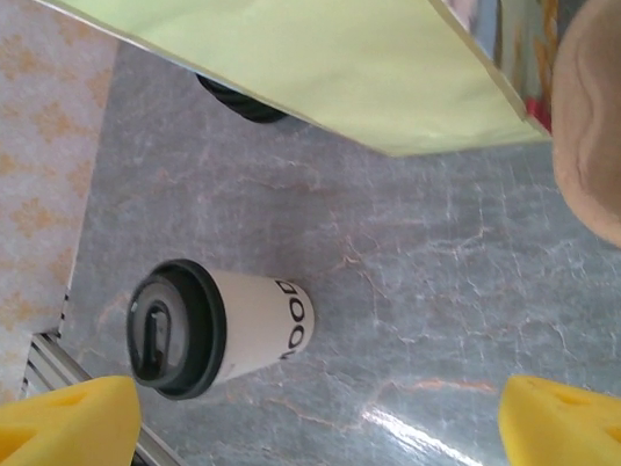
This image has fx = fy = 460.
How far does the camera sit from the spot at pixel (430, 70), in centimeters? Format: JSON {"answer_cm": 18.3}
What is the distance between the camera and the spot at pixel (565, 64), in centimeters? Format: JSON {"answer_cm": 16.8}
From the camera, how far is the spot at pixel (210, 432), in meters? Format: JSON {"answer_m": 0.430}
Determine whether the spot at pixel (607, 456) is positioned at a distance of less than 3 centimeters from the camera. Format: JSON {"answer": false}
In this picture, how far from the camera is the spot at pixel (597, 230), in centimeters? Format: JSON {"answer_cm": 16.1}
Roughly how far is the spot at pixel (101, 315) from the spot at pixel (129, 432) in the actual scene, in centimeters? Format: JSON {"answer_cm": 54.2}
